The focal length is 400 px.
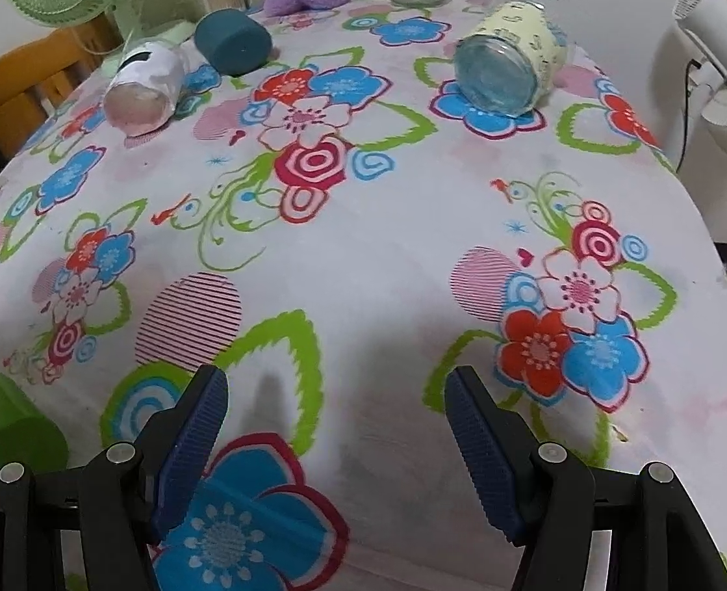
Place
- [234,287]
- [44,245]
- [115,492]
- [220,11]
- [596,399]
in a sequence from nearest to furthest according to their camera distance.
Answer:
[115,492]
[596,399]
[234,287]
[44,245]
[220,11]

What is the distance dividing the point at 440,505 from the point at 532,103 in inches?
9.18

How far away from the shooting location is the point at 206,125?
0.284m

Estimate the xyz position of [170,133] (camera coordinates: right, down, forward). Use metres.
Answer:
(-0.162, -0.135, 0.289)

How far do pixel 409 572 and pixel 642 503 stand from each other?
0.081 meters

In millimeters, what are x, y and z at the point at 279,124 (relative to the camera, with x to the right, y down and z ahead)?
(-60, -123, 266)

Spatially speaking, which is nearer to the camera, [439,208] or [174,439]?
[174,439]

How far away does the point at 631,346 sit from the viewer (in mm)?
141

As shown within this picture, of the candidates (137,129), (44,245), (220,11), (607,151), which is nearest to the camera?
(607,151)

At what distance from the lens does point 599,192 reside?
0.190 metres

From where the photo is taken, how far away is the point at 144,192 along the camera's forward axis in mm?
247

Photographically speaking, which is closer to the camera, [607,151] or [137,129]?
[607,151]

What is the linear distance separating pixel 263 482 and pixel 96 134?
15.65 inches

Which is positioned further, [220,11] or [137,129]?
[220,11]

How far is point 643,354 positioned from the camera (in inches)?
5.43

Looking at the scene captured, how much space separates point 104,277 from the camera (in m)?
0.206

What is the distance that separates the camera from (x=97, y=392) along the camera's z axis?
162 millimetres

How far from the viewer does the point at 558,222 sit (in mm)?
182

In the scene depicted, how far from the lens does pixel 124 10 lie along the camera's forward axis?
414mm

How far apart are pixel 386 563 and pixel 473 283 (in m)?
0.117

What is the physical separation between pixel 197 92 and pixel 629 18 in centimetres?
69.5

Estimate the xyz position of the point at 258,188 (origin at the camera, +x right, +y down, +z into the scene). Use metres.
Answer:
(-0.063, -0.063, 0.228)

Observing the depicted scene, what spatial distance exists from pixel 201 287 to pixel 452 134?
0.173 metres
